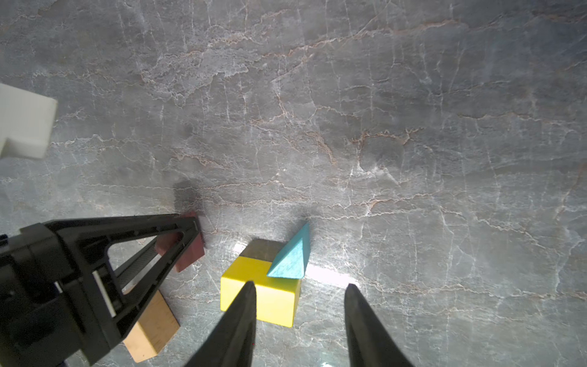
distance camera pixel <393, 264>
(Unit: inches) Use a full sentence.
Along the camera's viewing axis, pixel <393, 264> is 6.5 inches out.
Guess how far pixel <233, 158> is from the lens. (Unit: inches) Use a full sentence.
Along the camera's viewing axis, pixel <233, 158> is 6.9 inches out.
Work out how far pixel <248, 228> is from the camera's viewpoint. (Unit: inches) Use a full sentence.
From the lens, pixel <248, 228> is about 7.2 inches away.
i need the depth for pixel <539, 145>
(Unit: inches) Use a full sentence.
The estimated depth of pixel <539, 145> from the camera is 5.3 inches.
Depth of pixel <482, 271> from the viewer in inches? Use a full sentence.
Along the camera's viewing axis, pixel <482, 271> is 6.0 inches out.
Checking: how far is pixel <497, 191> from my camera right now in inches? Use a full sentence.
Along the camera's viewing axis, pixel <497, 191> is 5.6 inches out.
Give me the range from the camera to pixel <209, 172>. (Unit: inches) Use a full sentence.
The camera sees pixel <209, 172> at a depth of 7.1 inches.
